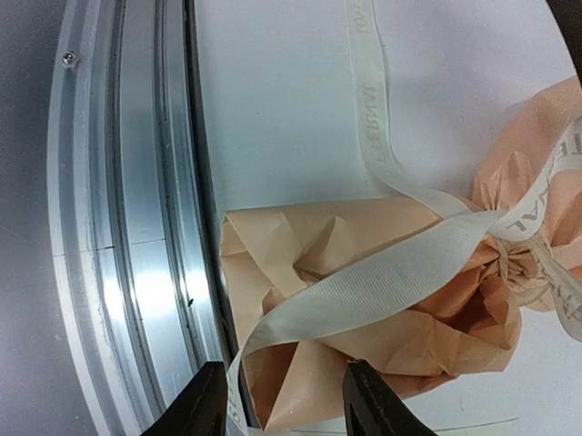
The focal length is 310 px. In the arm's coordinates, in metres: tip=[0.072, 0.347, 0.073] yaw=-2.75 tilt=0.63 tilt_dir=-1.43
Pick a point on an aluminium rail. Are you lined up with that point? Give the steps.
Aluminium rail: at (119, 226)
Spot straight below the gripper: (274, 346)
Gap right in the image ~ -0.080 m
Gap up in the image ~ 0.055 m
Image right, in the arm's axes = (cos(yaw), sin(yaw)) = (cos(-2.75), sin(-2.75)) = (-0.924, -0.382)
Image up, in the arm's axes = (-sin(yaw), cos(yaw)) = (0.382, -0.924)
Move = gap right * image right + gap up * image up = -0.080 * (-0.924, -0.382) + 0.055 * (0.382, -0.924) = (0.095, -0.020) m
Goal = tip + move = (0.072, 0.347) + (0.095, -0.020) = (0.167, 0.327) m
Length of the move = sqrt(0.095**2 + (-0.020)**2) = 0.097 m
Lined up (within 0.02 m)? 0.097 >= 0.02, so no
